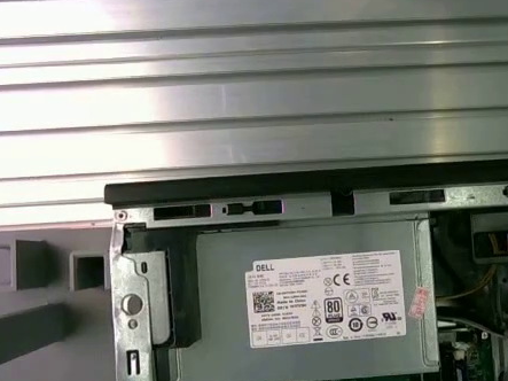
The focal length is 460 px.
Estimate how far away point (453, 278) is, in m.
0.377
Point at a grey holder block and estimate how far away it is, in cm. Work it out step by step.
Position in the image: (28, 255)
Endpoints: (9, 244), (11, 292)
Span in pixels = √((11 - 9)² + (292 - 244)²) = 48 px
True span ≈ 3.6 cm
Depth = focal length × true span / span in pixels = 460 × 3.6 / 48 = 34.5 cm
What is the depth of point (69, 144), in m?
0.382
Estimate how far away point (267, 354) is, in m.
0.223
